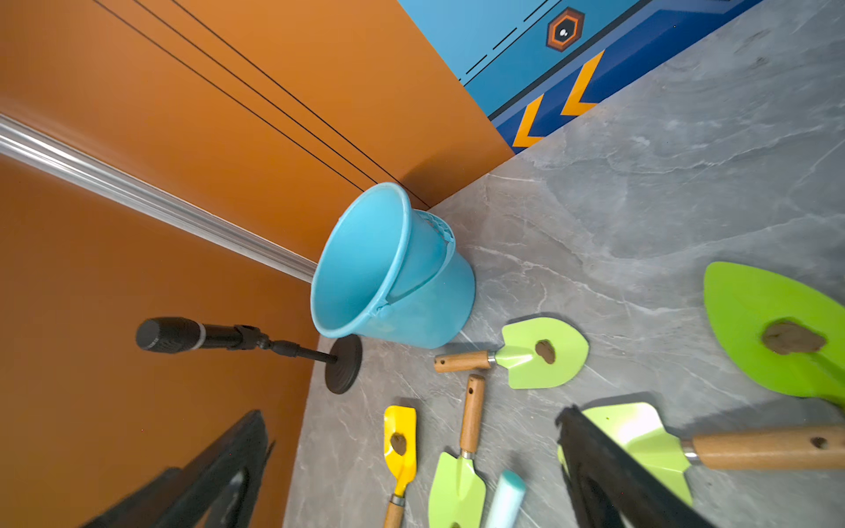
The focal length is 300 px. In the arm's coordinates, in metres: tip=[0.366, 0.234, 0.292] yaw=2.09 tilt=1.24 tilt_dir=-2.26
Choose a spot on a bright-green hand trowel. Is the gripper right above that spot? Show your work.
Bright-green hand trowel: pixel (761, 306)
Going straight down, the gripper lands at: (647, 465)
Offset right in the image: about 0.119 m
Offset up in the image: about 0.097 m
Image right, in the arm's axes = (cos(yaw), sin(yaw)) = (cos(2.09), sin(2.09)) = (-0.496, 0.868)
Image up, in the arm's axes = (-sin(yaw), cos(yaw)) = (-0.868, -0.496)
Move = offset right * image right + offset up * image up = 0.119 * (-0.496, 0.868) + 0.097 * (-0.868, -0.496) = (-0.143, 0.055) m
New position = tip + move = (0.366, 0.234) + (-0.143, 0.055) = (0.223, 0.289) m
Distance to move = sqrt((-0.143)^2 + 0.055^2) = 0.153 m
Lined up (within 0.02 m)? 0.153 >= 0.02, so no
